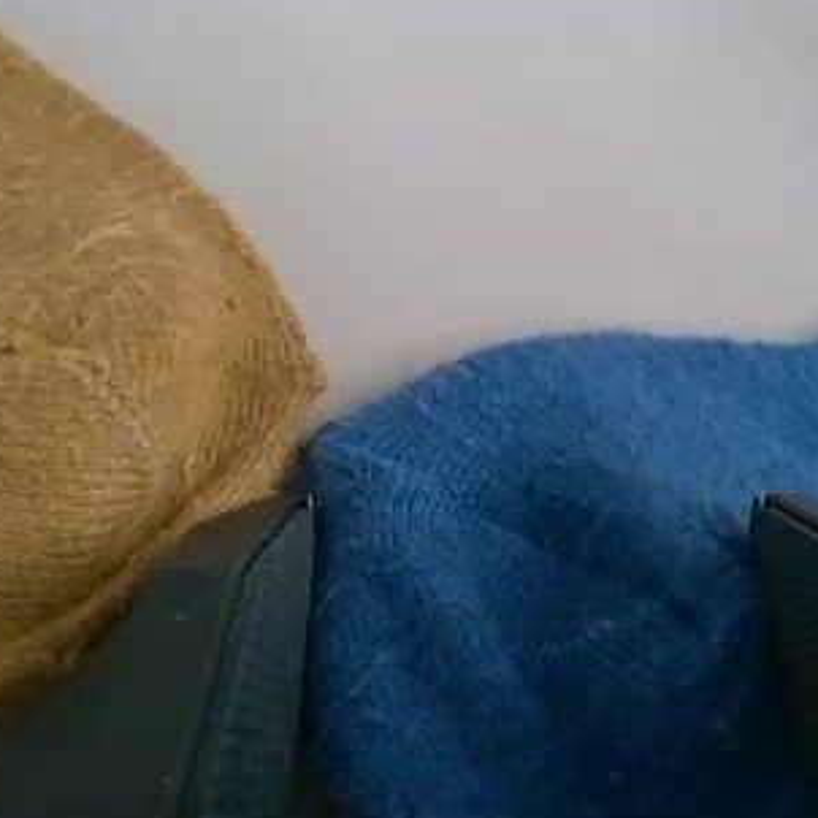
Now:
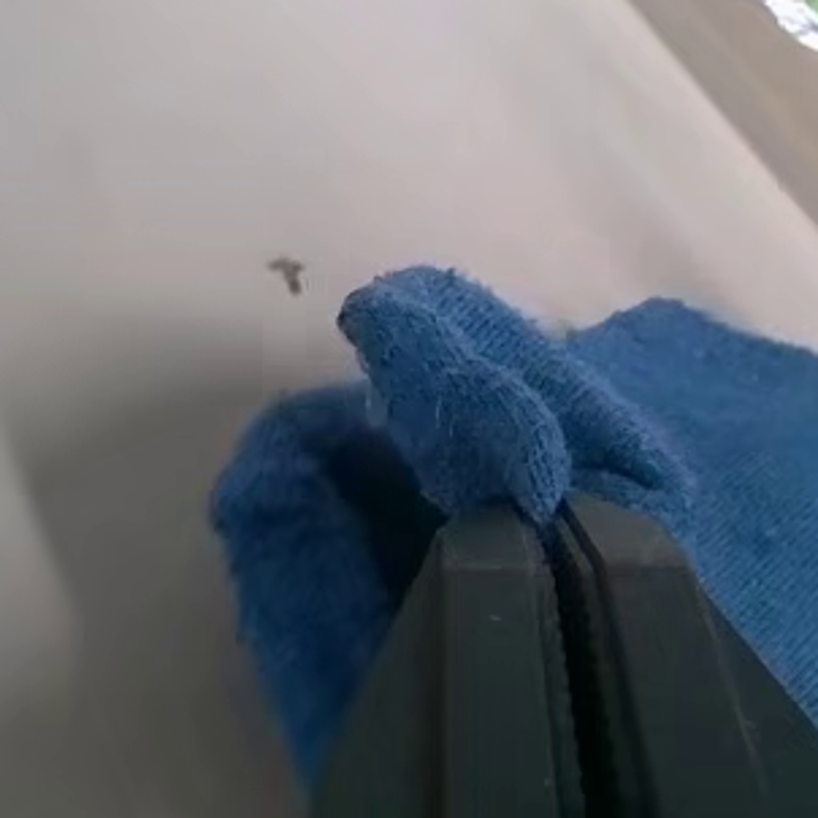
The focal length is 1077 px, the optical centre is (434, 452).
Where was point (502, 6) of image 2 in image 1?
[800, 73]
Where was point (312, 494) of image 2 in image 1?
moved
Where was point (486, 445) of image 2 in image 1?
moved
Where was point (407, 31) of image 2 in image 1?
[782, 305]
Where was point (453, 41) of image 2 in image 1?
out of view
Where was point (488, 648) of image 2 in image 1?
on the gripper
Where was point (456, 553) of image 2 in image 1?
on the gripper
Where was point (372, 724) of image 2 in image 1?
on the gripper
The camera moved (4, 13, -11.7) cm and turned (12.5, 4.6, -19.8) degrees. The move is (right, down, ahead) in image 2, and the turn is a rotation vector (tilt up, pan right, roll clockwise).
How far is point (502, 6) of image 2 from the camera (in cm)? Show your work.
In image 1: (800, 73)
Lens distortion: small
Corrected for the turn = (800, 73) rotated by (-12.5, -4.6, 19.8) degrees = (756, 444)
Disparity in y = 444 - 6 = 438 px
Pixels from centre = 444 - 452 = -8 px
Depth = (focal length × move down - pixels from centre × move ahead) / disparity = (1077 × 13 - (-8) × (-11.7)) / 438 = (14001 - 93.6) / 438 = 13907.4 / 438 = 31.8 cm
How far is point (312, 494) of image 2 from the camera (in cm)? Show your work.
In image 1: it moved, so can't triangulate
Depth by eye ≈ 11.5 cm
